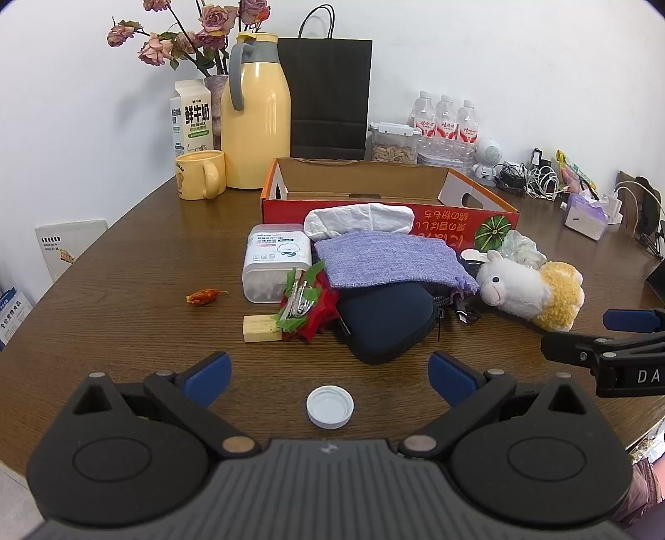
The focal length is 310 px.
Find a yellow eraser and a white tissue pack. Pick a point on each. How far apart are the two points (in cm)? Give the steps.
Yellow eraser: pixel (260, 328), depth ≈ 23.9 cm
White tissue pack: pixel (358, 220), depth ≈ 30.9 cm
Gap across the image ≈ 12.8 cm
Depth gap = 30.9 - 23.9 = 7.0 cm
Straight-line distance = sqrt(gap across the image^2 + depth gap^2) = sqrt(12.8^2 + 7.0^2) = 14.6 cm
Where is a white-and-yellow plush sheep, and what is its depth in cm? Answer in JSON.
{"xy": [528, 287], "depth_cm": 25.2}
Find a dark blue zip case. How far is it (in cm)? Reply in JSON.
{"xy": [382, 320], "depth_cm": 22.5}
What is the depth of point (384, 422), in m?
0.187
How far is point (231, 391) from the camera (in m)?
0.200
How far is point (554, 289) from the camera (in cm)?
23.8
